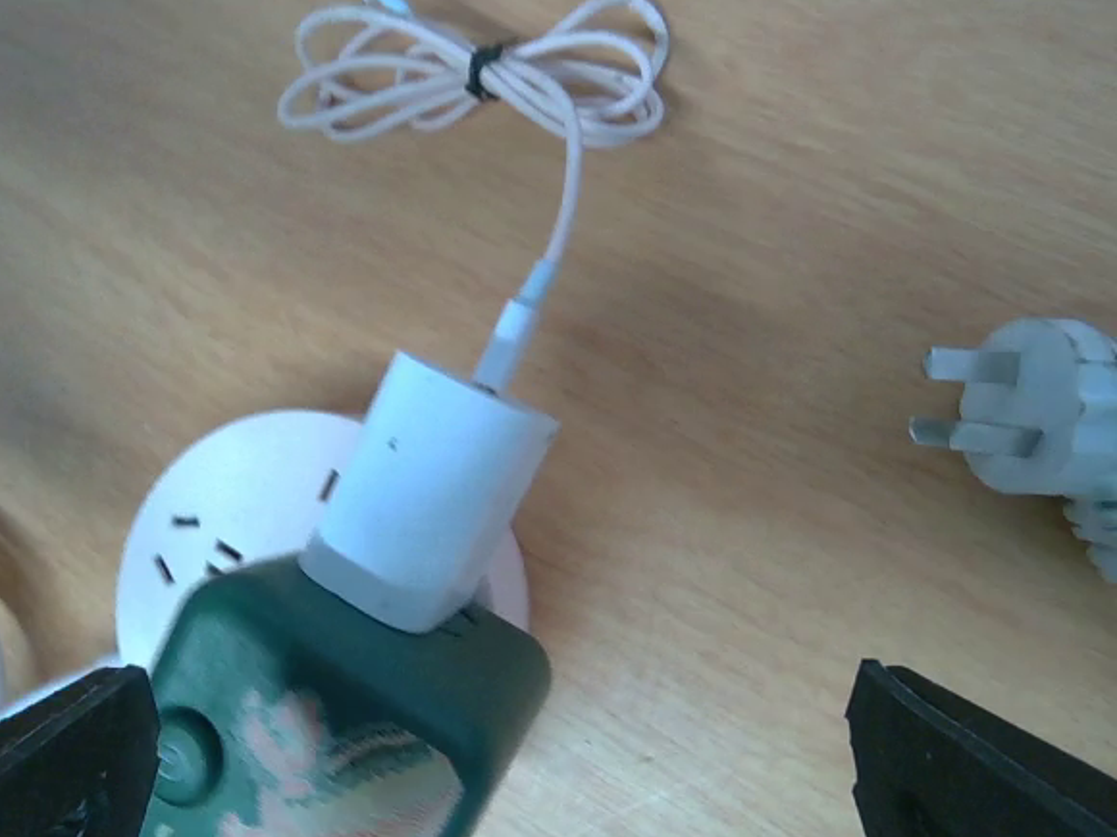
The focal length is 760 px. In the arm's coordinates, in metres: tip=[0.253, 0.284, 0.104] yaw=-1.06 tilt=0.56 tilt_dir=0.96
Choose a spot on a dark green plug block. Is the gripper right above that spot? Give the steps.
Dark green plug block: at (336, 747)
Spot straight below the gripper: (603, 594)
Error right in the image ≈ -0.026 m
Error up in the image ≈ -0.010 m
Image right, in the arm's axes = (cos(yaw), sin(yaw)) = (cos(-1.06), sin(-1.06)) = (0.489, -0.872)
Image up, in the arm's axes = (-sin(yaw), cos(yaw)) = (0.872, 0.489)
Move = error right × image right + error up × image up = -0.026 × (0.489, -0.872) + (-0.010) × (0.872, 0.489) = (-0.021, 0.018) m
Goal = tip + move = (0.253, 0.284) + (-0.021, 0.018) = (0.232, 0.302) m
Length of the move = √((-0.021)² + 0.018²) = 0.028 m
Lined up (within 0.02 m)? 0.028 ≥ 0.02, so no
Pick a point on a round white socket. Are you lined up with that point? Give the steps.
Round white socket: at (241, 501)
Spot straight below the gripper: (603, 594)
Error right in the image ≈ -0.082 m
Error up in the image ≈ 0.023 m
Image right, in the arm's axes = (cos(yaw), sin(yaw)) = (cos(-1.06), sin(-1.06)) = (0.489, -0.872)
Image up, in the arm's axes = (-sin(yaw), cos(yaw)) = (0.872, 0.489)
Move = error right × image right + error up × image up = -0.082 × (0.489, -0.872) + 0.023 × (0.872, 0.489) = (-0.020, 0.083) m
Goal = tip + move = (0.253, 0.284) + (-0.020, 0.083) = (0.233, 0.367) m
Length of the move = √((-0.020)² + 0.083²) = 0.085 m
Lined up (within 0.02 m)? 0.085 ≥ 0.02, so no
